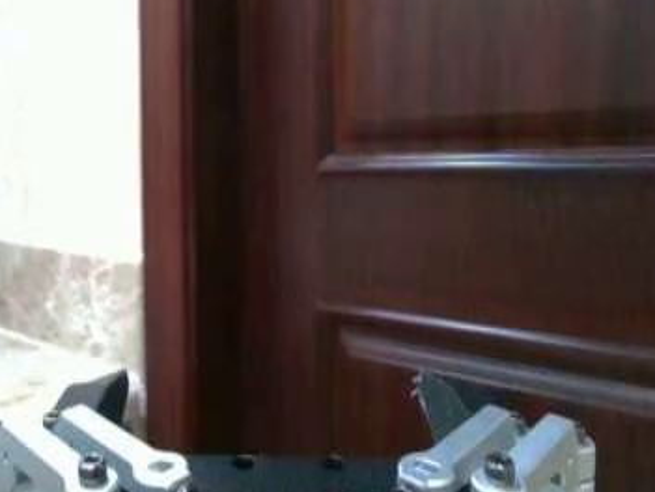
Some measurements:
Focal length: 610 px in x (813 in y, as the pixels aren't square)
Can you tell how far the spot at <387, 150> is from the camera? Round it. Don't use digits. Seventy-two centimetres
How far back from the lens is the spot at <392, 23>? Round it. Don't use digits. Seventy centimetres
Depth estimate for the spot at <515, 297>, please. Round it. Don't use digits. Sixty-six centimetres
How far does the camera sit from the spot at <405, 319>? Round it. Don't use digits. Seventy-two centimetres
Give me the depth of the spot at <157, 330>. Round it. Don't use digits. Seventy-six centimetres
The spot at <118, 73> is how far from the camera? Round it. Don't use digits. Seventy-nine centimetres
